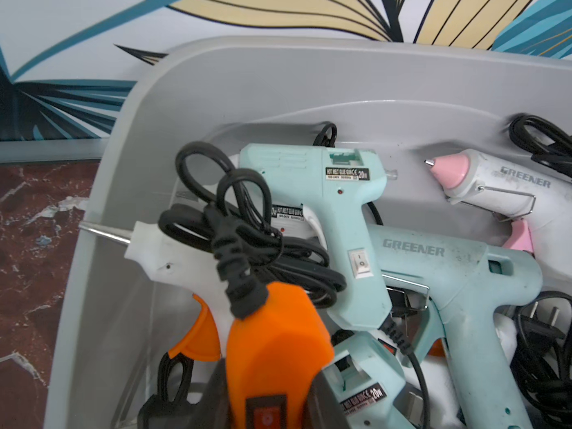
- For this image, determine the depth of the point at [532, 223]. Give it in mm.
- 256mm
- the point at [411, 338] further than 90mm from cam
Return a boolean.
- true
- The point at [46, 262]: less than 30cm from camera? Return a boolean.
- true
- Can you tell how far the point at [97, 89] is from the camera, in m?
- 0.210m
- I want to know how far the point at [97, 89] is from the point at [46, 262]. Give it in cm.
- 13.6cm
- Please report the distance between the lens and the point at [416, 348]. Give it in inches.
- 7.8in
